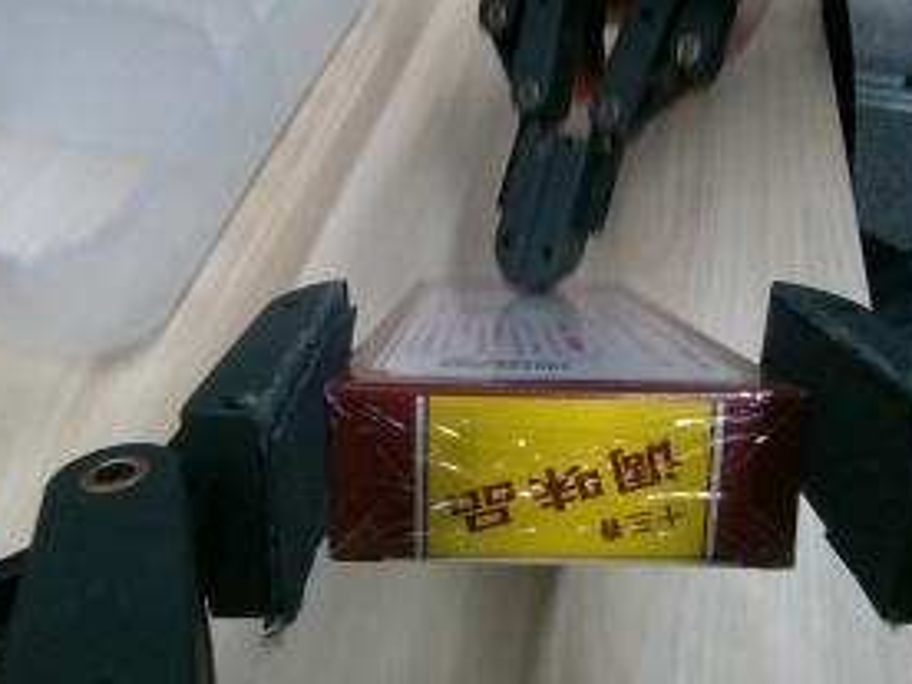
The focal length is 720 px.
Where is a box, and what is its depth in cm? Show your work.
Position in the image: (556, 431)
Edge pixels: (331, 421), (800, 429)
Apparent size = √((800 - 331)² + (429 - 421)²) = 469 px
Physical size ≈ 5.0 cm
Depth = focal length × physical size / apparent size = 720 × 5.0 / 469 = 7.7 cm
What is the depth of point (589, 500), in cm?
7.8
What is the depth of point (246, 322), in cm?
21.5
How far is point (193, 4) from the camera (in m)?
0.221
